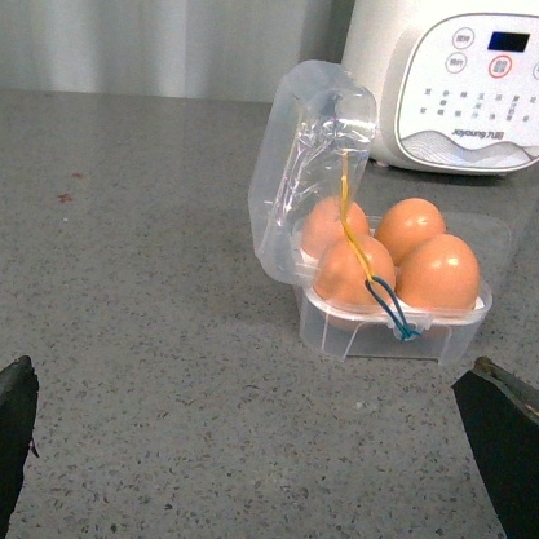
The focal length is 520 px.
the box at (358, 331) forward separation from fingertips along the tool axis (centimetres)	13
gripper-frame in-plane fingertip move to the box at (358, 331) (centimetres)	right by 7; down by 9
